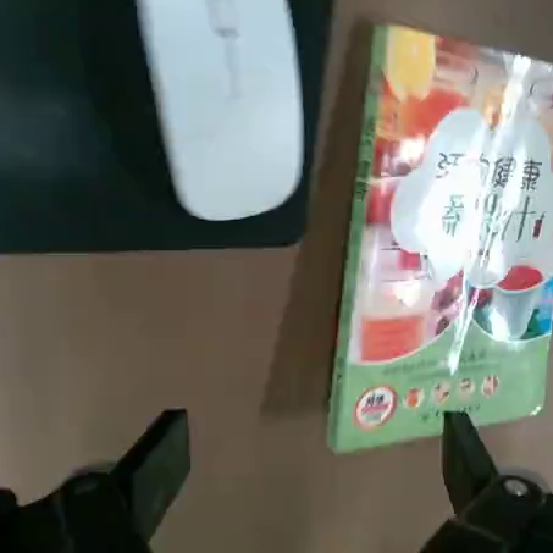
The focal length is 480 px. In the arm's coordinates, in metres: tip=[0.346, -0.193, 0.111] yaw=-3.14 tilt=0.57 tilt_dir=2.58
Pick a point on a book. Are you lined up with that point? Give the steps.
Book: at (479, 137)
Going straight down, the gripper lands at: (229, 287)
Gap right in the image: about 0.150 m
Gap up in the image: about 0.067 m
Image right, in the arm's axes = (cos(yaw), sin(yaw)) = (cos(-3.14), sin(-3.14)) = (-1.000, -0.002)
Image up, in the arm's axes = (-sin(yaw), cos(yaw)) = (0.002, -1.000)
Move = gap right * image right + gap up * image up = 0.150 * (-1.000, -0.002) + 0.067 * (0.002, -1.000) = (-0.150, -0.067) m
Target = tip + move = (0.346, -0.193) + (-0.150, -0.067) = (0.196, -0.260) m
Distance to move = sqrt((-0.150)^2 + (-0.067)^2) = 0.164 m
Lined up (within 0.02 m)? 0.164 >= 0.02, so no
